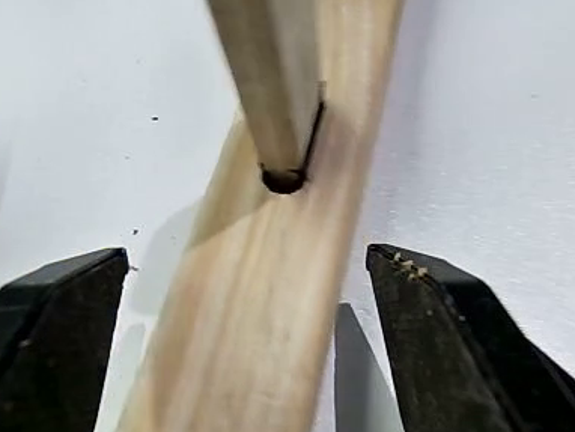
(1) Hey, which is nearer the camera, point column 392, row 191 or point column 220, row 307? Reply in plain English.
Solution: Of point column 392, row 191 and point column 220, row 307, the shallower in depth is point column 220, row 307.
(2) Guess how far point column 551, row 209 is from the lens. A rough figure will do. Reply in plain English.
Solution: The distance from the camera to point column 551, row 209 is 5 inches.
(3) Where along the depth axis is point column 154, row 217, counting from the camera? A rough figure will do. Reply in plain English.
Solution: The distance from the camera to point column 154, row 217 is 5 inches.
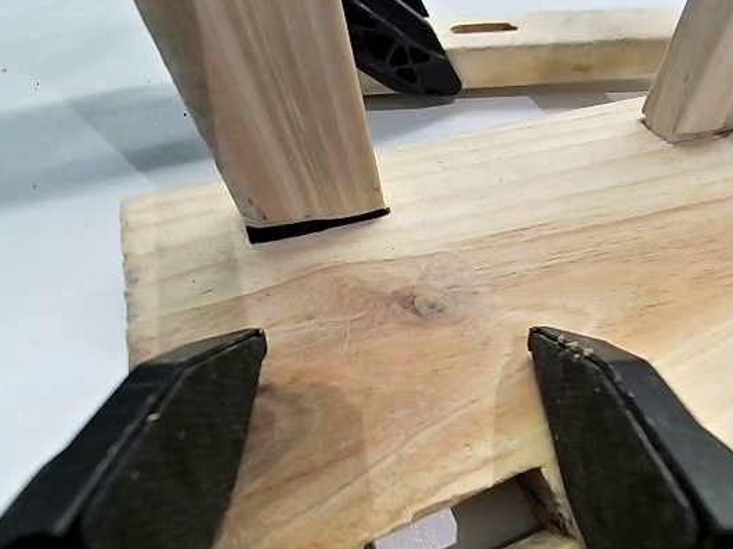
(4) Hey, which is nearer the camera, point column 538, row 447 or point column 469, row 105? Reply in plain English.
Solution: Of point column 538, row 447 and point column 469, row 105, the shallower in depth is point column 538, row 447.
(5) Guess how far point column 512, row 396 is from the lens. A rough figure will do. Reply in plain English.
Solution: The distance from the camera to point column 512, row 396 is 4 inches.
(6) Where along the depth axis is point column 365, row 342, counting from the camera? A rough figure will do. Reply in plain English.
Solution: The distance from the camera to point column 365, row 342 is 4 inches.
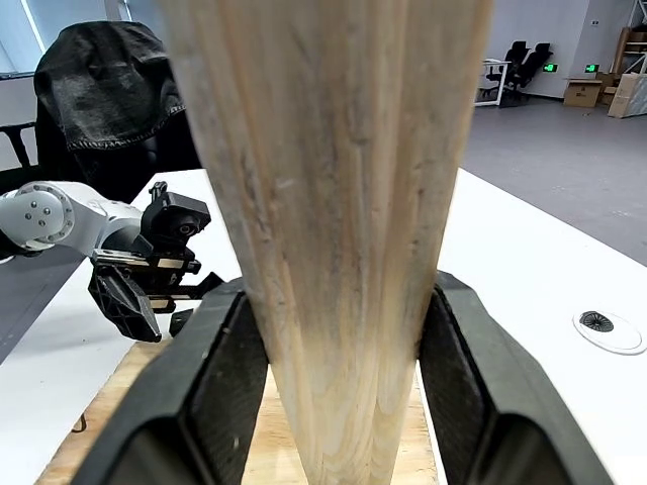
(7) Hey, which is nearer the camera, point column 53, row 379 or point column 301, row 255? Reply in plain English.
Solution: Of point column 53, row 379 and point column 301, row 255, the shallower in depth is point column 301, row 255.
(8) Guess how far point column 364, row 387 is from the lens. A rough figure will do. Reply in plain English.
Solution: The distance from the camera to point column 364, row 387 is 3 inches.
(9) Where along the depth axis is point column 224, row 312, counting from the camera? A rough figure will do. Reply in plain English.
Solution: The distance from the camera to point column 224, row 312 is 3 inches.
